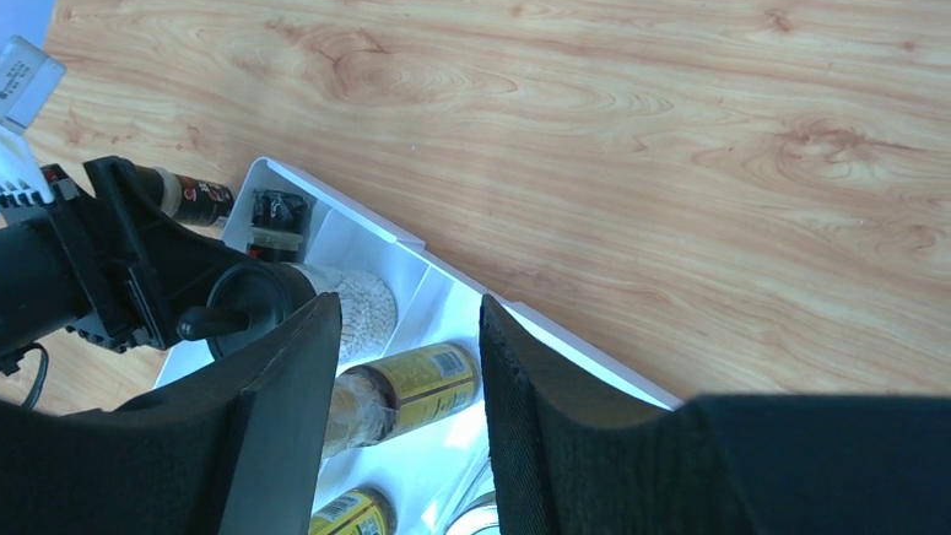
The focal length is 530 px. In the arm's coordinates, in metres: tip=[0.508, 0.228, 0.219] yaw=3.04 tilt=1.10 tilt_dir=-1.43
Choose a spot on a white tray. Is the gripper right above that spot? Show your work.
White tray: at (421, 466)
Where the gripper would land: (552, 320)
Gap right in the image ≈ -0.089 m
Gap up in the image ≈ -0.094 m
Image right, in the arm's axes = (cos(yaw), sin(yaw)) = (cos(3.04), sin(3.04)) = (-0.995, 0.101)
Image up, in the arm's axes = (-sin(yaw), cos(yaw)) = (-0.101, -0.995)
Move = gap right × image right + gap up × image up = -0.089 × (-0.995, 0.101) + (-0.094) × (-0.101, -0.995) = (0.098, 0.085) m
Goal = tip + move = (0.508, 0.228) + (0.098, 0.085) = (0.606, 0.313) m
Distance to move = √(0.098² + 0.085²) = 0.130 m
Lined up (within 0.02 m)? 0.130 ≥ 0.02, so no
